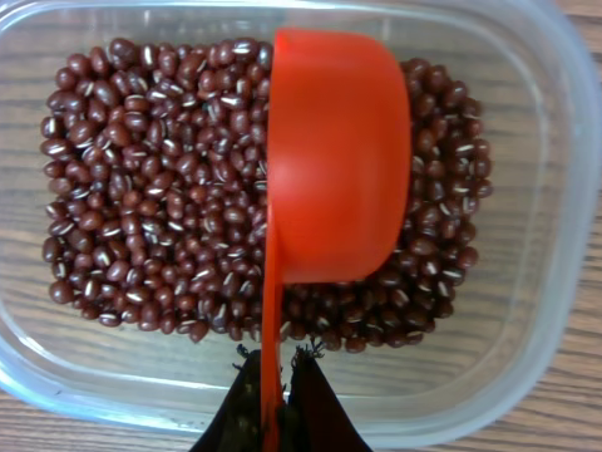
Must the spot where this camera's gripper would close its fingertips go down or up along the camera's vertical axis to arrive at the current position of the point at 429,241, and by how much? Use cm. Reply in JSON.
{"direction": "up", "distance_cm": 3.0}

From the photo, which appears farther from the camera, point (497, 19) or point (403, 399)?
point (403, 399)

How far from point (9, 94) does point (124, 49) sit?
3.03 inches

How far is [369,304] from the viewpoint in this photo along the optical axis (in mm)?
131

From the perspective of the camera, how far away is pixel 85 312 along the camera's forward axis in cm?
13.1

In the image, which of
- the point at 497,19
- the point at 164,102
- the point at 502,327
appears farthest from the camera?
the point at 502,327

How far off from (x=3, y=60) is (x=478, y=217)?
199mm

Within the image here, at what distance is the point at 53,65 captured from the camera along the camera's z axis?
0.157 metres

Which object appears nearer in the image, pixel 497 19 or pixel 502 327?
pixel 497 19

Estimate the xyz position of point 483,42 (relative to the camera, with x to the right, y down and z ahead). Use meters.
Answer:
(0.066, -0.067, 0.148)

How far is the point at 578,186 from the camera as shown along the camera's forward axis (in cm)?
15.9

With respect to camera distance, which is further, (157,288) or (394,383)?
(394,383)

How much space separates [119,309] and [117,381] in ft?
0.268

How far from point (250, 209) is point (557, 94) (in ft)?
0.398

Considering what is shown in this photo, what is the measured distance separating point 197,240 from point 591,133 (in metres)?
0.149

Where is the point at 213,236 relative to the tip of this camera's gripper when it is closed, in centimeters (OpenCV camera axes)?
(-2.5, -3.1, 3.2)

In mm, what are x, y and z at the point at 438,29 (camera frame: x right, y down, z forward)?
(50, -71, 147)

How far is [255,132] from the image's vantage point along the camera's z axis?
120mm

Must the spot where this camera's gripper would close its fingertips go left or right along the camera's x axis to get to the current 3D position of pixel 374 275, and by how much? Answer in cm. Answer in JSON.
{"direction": "right", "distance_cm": 2.6}

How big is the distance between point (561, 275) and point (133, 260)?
0.165 meters

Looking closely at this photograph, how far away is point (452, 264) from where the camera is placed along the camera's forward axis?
0.412ft

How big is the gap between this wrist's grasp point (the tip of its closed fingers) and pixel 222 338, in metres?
0.095

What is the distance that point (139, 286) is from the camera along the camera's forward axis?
13.0 cm

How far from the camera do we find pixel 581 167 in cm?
15.7

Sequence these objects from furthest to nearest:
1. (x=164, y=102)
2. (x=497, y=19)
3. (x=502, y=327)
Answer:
(x=502, y=327)
(x=497, y=19)
(x=164, y=102)

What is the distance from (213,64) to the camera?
0.398ft

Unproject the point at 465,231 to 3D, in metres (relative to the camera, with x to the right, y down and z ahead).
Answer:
(0.050, 0.002, 0.125)
